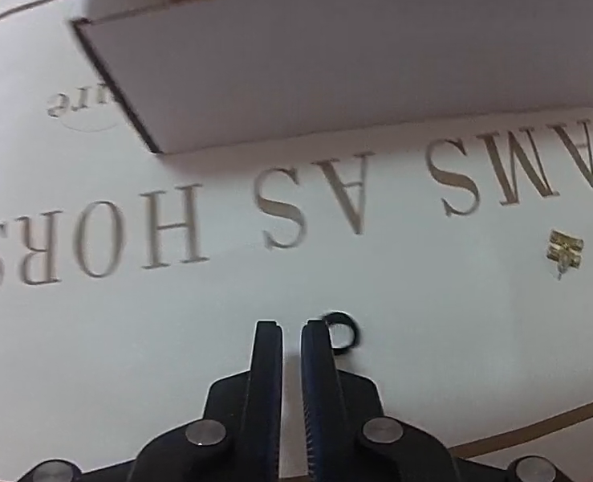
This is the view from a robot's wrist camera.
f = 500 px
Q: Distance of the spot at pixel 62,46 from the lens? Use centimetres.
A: It's about 20 cm away.
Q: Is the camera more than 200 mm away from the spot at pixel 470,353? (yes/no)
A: no
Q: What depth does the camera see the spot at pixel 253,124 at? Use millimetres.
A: 161 mm.
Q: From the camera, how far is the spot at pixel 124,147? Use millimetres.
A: Maybe 176 mm.
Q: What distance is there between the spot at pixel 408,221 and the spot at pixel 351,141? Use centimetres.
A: Around 3 cm, point to point.
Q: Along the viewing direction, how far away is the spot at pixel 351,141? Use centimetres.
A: Depth: 17 cm.
